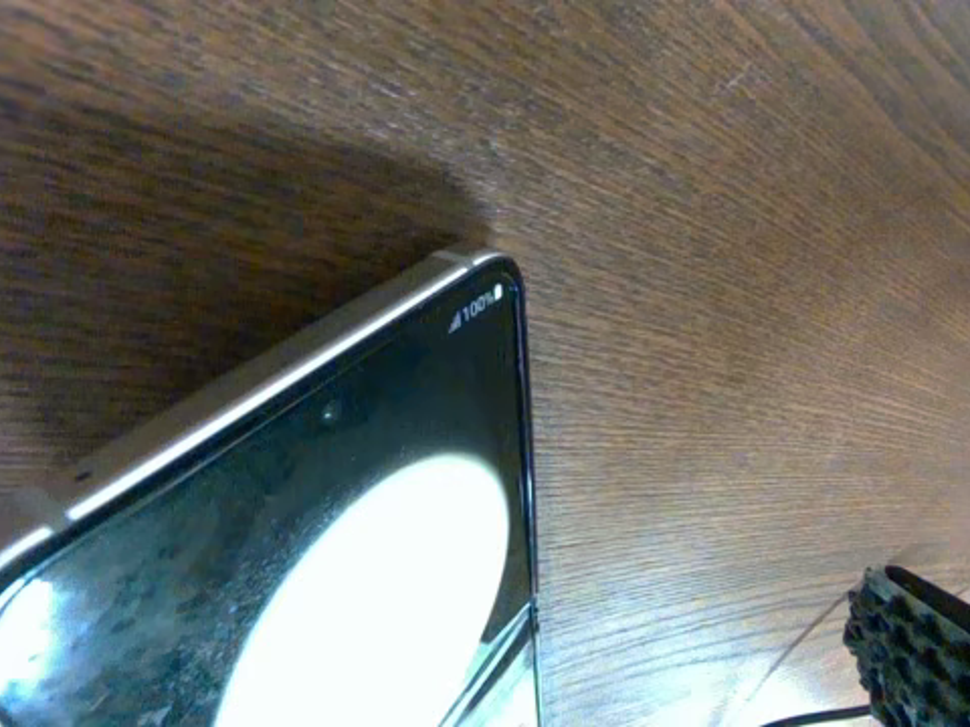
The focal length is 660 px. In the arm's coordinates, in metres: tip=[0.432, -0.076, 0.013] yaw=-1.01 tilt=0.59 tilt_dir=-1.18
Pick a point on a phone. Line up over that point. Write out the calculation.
Phone: pixel (263, 572)
Going straight down, the gripper lands at: (502, 527)
Error right in the image ≈ -0.035 m
Error up in the image ≈ 0.022 m, ignoring height (the point only appears below the landing spot because of the viewpoint)
Image right, in the arm's axes = (cos(yaw), sin(yaw)) = (cos(-1.01), sin(-1.01)) = (0.532, -0.847)
Image up, in the arm's axes = (-sin(yaw), cos(yaw)) = (0.847, 0.532)
Move = error right * image right + error up * image up = -0.035 * (0.532, -0.847) + 0.022 * (0.847, 0.532) = (0.000, 0.041) m
New position = tip + move = (0.432, -0.076) + (0.000, 0.041) = (0.432, -0.035) m
Length of the move = sqrt(0.000^2 + 0.041^2) = 0.041 m
Lined up to begin with (within 0.02 m)? 0.041 >= 0.02, so no
